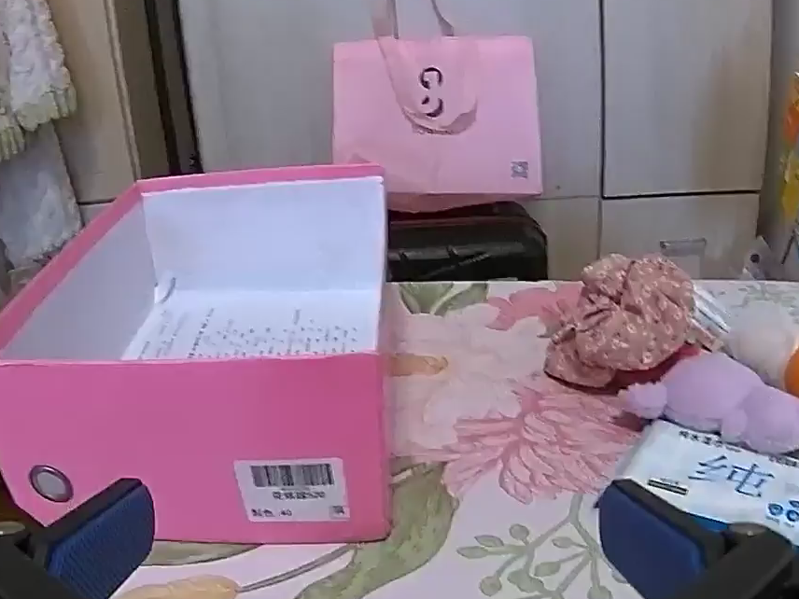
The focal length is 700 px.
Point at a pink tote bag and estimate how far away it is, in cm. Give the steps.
Position in the image: (441, 111)
Opposite edges: (333, 77), (535, 77)
Span in pixels = 535 - 333 = 202 px
True span: about 31.1 cm
Distance = focal length * true span / span in pixels = 700 * 31.1 / 202 = 107.8 cm
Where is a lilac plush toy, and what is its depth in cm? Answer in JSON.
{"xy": [706, 393], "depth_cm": 36.8}
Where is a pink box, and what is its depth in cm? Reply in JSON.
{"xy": [203, 397], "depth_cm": 29.2}
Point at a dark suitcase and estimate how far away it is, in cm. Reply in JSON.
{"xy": [488, 242], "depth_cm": 102.4}
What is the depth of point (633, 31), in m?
1.06
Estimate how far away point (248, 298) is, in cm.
57.6
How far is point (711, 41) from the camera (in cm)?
106.1
